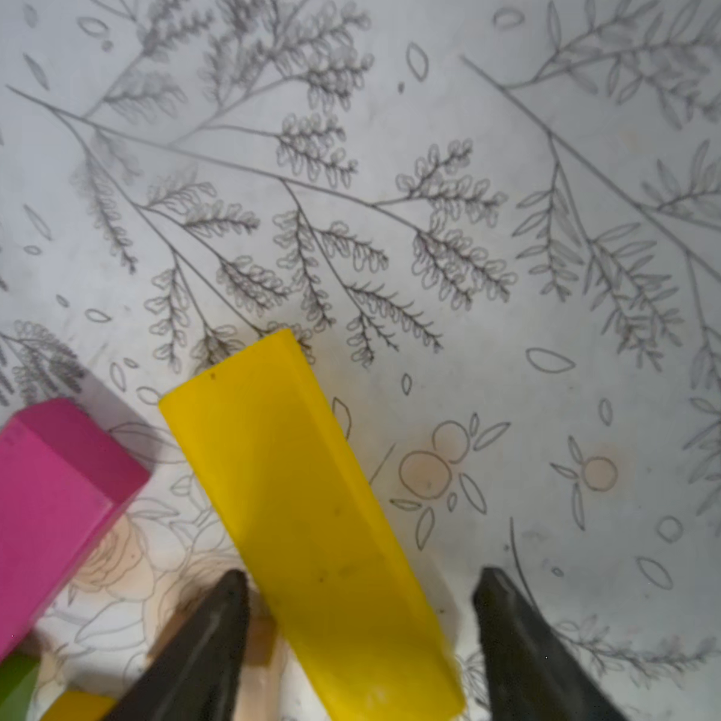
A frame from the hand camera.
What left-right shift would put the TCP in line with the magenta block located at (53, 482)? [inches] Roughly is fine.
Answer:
3 inches to the left
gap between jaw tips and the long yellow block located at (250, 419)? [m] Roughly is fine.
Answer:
0.05 metres
